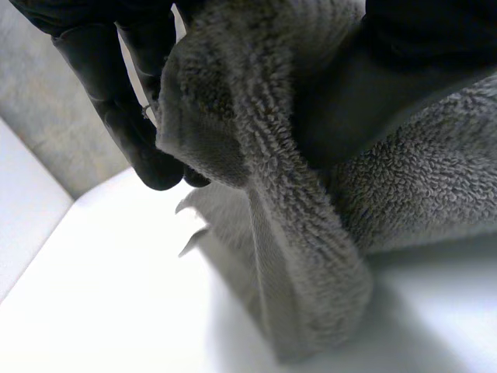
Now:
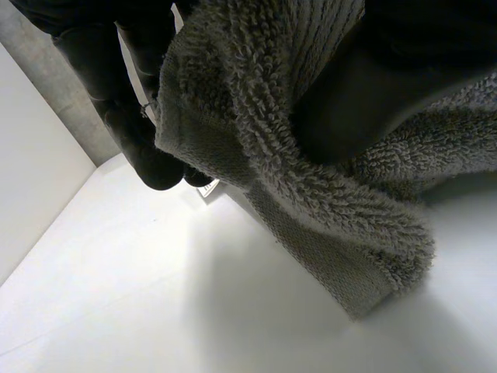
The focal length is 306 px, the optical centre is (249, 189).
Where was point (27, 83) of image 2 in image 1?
out of view
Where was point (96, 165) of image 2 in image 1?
[74, 199]
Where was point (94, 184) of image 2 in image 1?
[70, 222]
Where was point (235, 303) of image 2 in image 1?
out of view
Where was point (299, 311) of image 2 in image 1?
out of view
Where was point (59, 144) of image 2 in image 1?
[33, 182]
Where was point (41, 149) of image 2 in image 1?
[14, 189]
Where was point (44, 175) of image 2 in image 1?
[17, 216]
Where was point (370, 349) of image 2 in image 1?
out of view
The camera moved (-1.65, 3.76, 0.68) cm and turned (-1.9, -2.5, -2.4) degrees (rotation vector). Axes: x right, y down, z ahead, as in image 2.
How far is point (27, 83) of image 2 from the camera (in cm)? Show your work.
In image 1: out of view, so can't triangulate
Depth ≈ 58.9 cm
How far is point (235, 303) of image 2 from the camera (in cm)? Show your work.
In image 1: out of view, so can't triangulate
Depth ≈ 15.8 cm
